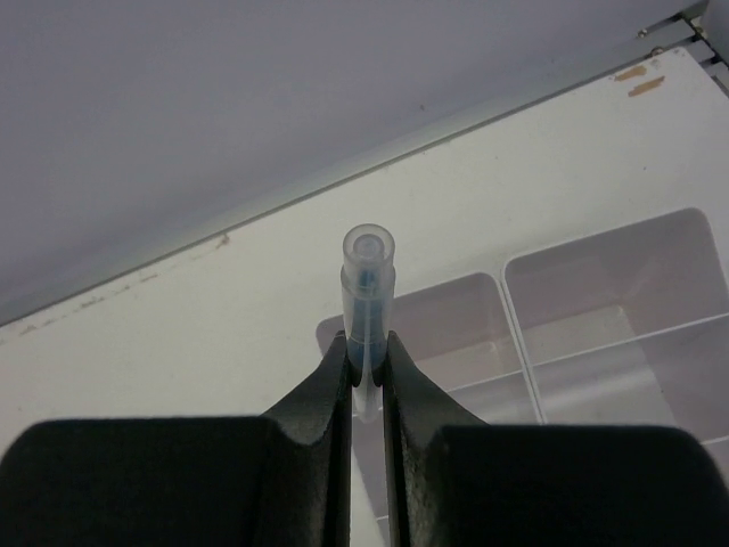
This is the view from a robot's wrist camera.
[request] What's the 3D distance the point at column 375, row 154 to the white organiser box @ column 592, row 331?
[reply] 0.25m
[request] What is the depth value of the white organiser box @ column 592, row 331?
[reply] 0.31m
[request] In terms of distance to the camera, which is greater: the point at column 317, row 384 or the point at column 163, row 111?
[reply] the point at column 163, row 111
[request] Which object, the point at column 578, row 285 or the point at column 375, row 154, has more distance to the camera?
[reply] the point at column 375, row 154
